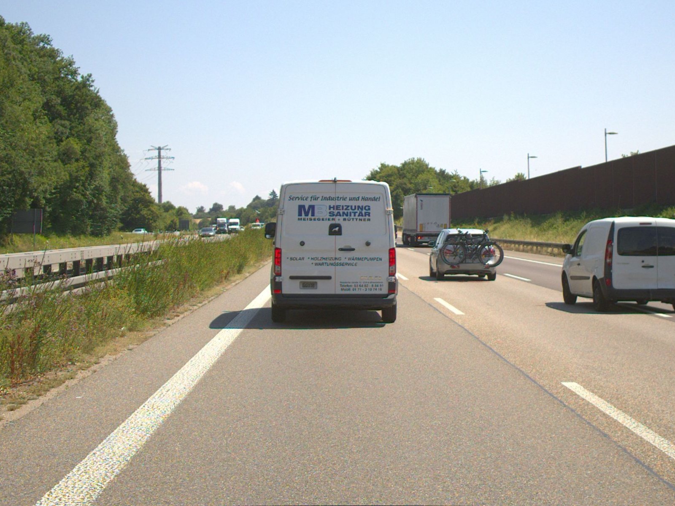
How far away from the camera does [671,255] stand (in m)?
25.9

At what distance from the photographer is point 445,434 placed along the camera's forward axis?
35.5ft

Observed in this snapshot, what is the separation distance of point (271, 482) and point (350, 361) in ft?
26.4

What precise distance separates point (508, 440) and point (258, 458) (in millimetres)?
1994

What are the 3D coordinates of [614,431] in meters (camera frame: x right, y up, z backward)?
(2.14, -1.37, -11.17)

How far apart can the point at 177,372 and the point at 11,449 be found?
5322 millimetres

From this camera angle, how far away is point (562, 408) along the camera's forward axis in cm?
1257

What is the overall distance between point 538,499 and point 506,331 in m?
13.6

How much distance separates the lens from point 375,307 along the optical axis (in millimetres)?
21176

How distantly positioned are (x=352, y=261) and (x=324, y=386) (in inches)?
285

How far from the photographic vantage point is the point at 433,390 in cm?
1385

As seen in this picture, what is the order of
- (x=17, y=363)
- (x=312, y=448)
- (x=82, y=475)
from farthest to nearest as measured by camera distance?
1. (x=17, y=363)
2. (x=312, y=448)
3. (x=82, y=475)

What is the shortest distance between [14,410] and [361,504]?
5.23 meters

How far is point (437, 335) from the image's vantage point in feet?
68.3

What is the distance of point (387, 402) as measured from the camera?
12.8m

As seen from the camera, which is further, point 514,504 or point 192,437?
point 192,437

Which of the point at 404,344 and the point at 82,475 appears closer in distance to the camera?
the point at 82,475

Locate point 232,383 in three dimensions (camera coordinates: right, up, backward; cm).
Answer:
(-105, -129, -1440)

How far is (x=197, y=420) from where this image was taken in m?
11.5

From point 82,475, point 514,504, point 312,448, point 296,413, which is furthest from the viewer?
point 296,413

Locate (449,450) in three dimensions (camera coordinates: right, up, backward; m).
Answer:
(0.79, -1.37, -10.15)

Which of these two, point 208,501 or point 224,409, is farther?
point 224,409

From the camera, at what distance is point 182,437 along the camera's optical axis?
10649 mm
